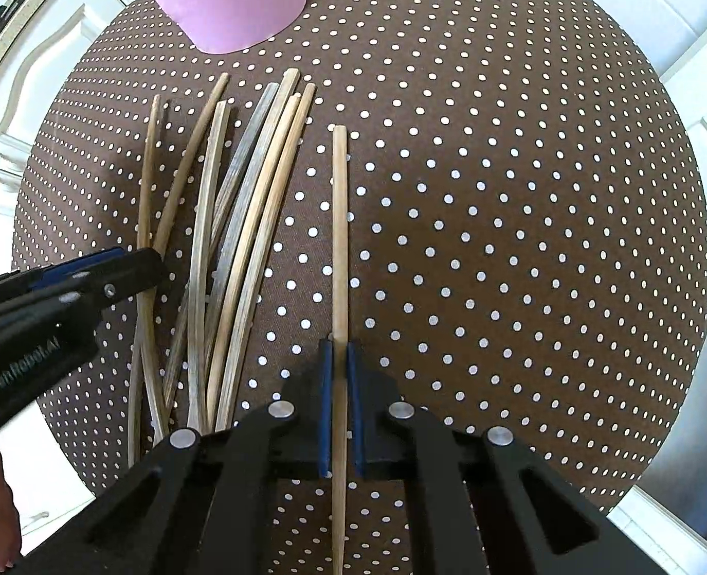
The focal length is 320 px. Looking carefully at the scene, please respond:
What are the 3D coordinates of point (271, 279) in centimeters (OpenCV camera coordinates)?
(-3.2, -0.3, 12.1)

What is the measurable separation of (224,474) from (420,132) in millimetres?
130

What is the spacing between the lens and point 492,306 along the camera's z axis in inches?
4.38

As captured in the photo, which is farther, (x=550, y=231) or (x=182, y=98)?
(x=182, y=98)

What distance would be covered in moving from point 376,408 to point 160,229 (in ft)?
0.390

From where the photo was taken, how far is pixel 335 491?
0.113 m

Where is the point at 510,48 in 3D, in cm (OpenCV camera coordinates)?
(8.2, -11.8, 11.1)

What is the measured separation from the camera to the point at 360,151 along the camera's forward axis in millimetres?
118

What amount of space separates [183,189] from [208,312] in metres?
0.059

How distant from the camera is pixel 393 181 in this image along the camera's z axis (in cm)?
11.6

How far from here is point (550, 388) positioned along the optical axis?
4.22 inches

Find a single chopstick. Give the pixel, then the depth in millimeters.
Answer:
(339, 242), 116 millimeters

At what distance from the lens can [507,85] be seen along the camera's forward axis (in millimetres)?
112

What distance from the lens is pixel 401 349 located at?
0.375 ft

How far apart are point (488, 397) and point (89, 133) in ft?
0.897

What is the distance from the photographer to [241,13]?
105 mm
